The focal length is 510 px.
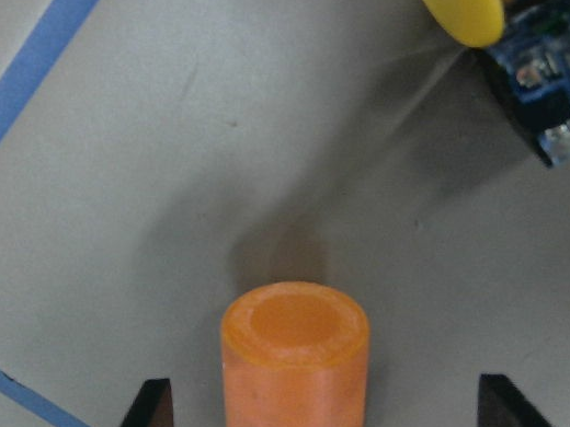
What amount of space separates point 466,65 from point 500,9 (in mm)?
35

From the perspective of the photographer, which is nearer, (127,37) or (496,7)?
(496,7)

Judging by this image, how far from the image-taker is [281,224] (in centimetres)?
17.1

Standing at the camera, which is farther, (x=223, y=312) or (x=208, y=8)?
(x=223, y=312)

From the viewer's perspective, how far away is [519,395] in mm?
131

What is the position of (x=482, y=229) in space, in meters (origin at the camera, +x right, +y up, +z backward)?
(0.066, -0.005, -0.169)

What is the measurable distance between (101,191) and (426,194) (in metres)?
0.11

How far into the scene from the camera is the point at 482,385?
0.472ft

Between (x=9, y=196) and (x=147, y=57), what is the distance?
0.07 meters

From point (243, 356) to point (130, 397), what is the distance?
7.8 cm

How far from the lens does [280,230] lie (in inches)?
6.75

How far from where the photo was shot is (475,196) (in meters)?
0.17

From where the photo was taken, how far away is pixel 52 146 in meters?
0.16

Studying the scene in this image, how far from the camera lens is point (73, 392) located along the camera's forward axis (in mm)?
201

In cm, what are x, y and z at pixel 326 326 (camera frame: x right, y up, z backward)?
(1.3, -3.5, -15.8)

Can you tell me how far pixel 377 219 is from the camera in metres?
0.17

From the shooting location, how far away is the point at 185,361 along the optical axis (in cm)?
19.4

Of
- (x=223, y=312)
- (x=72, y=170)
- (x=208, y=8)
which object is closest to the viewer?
(x=208, y=8)

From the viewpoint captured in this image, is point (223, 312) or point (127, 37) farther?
point (223, 312)

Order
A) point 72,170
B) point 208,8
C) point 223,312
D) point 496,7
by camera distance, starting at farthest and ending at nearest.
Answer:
point 223,312 → point 72,170 → point 208,8 → point 496,7

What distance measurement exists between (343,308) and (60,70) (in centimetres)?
11.4

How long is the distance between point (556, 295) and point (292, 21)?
5.10 inches

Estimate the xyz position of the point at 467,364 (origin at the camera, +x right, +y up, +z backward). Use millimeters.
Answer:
(68, -56, -191)
